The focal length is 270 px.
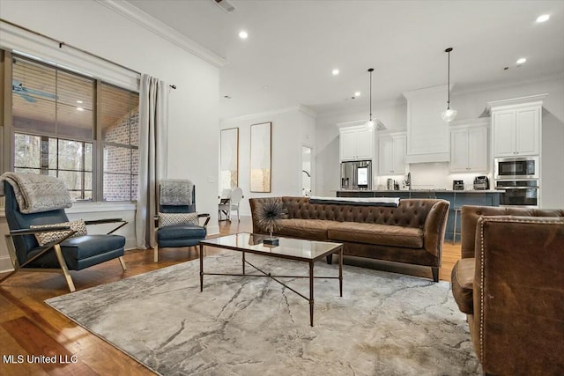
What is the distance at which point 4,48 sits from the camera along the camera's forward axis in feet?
9.54

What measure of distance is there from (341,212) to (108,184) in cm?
345

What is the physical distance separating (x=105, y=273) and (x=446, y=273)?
12.3 feet

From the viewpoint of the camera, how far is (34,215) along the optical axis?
8.59ft

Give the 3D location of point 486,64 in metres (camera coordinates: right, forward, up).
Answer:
(4.13, 5.42, 2.48)

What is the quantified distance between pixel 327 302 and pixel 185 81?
4.34 m

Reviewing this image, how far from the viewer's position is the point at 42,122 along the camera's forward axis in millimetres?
3322

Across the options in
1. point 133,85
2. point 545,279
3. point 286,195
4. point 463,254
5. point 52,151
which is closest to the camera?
point 545,279

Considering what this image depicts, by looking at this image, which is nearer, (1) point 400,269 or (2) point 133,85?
(1) point 400,269

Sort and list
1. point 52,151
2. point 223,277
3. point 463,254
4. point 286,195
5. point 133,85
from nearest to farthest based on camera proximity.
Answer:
point 463,254
point 223,277
point 52,151
point 133,85
point 286,195

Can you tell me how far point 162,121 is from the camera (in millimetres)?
4301

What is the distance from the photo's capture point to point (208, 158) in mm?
5207

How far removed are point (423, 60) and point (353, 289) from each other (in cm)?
493

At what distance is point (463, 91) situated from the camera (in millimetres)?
6707

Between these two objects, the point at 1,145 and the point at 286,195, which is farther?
the point at 286,195

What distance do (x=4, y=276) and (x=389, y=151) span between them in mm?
7756

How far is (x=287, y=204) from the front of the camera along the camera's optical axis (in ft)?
14.0

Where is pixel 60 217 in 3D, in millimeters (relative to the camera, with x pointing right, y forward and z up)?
(-2367, 2875, -320)

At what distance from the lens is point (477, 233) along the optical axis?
1182mm

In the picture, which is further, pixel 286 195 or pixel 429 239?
pixel 286 195

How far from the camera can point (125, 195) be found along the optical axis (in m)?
4.21

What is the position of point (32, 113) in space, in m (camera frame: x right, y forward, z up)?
(-3.00, 3.23, 0.90)

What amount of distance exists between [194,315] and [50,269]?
1.56 metres
